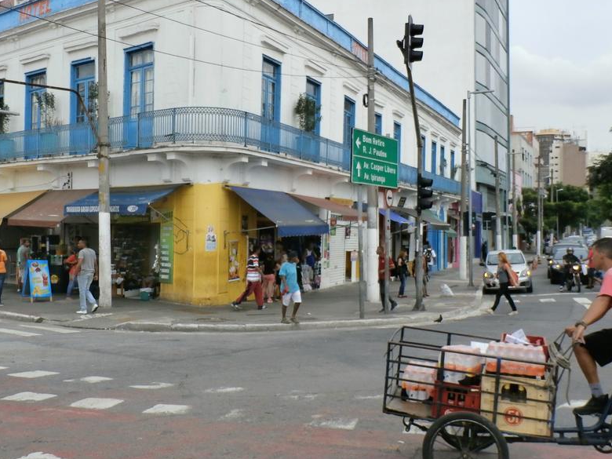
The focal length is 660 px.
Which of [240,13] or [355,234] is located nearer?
[240,13]

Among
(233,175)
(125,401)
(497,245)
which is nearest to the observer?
(125,401)

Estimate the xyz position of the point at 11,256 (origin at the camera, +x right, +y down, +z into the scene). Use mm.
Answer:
(-10266, 955, 22857)

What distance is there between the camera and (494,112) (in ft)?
167

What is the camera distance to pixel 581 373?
8.87 meters

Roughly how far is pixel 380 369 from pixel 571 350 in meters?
4.10

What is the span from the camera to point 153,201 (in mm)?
16737

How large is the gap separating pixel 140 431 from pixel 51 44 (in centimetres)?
1781

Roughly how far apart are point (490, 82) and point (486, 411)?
47259 mm

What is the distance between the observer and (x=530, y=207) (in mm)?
75958

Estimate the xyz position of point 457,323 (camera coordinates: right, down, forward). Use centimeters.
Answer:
(350, 217, 1574)

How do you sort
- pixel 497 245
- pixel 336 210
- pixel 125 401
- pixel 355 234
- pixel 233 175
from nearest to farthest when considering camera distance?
1. pixel 125 401
2. pixel 233 175
3. pixel 336 210
4. pixel 355 234
5. pixel 497 245

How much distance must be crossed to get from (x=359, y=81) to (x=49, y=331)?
52.4 ft

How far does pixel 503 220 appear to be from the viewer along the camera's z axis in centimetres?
5452

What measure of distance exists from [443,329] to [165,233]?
7648 mm

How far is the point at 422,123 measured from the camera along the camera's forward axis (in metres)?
34.5

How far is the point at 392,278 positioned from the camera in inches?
1030

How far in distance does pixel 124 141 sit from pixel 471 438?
15129 millimetres

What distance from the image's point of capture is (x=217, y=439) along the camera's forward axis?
593cm

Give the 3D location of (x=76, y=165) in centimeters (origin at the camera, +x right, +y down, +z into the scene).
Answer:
(-694, -192, 1978)

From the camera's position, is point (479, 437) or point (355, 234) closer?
point (479, 437)

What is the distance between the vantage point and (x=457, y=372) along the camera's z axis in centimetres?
488

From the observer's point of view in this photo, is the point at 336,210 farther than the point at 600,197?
No
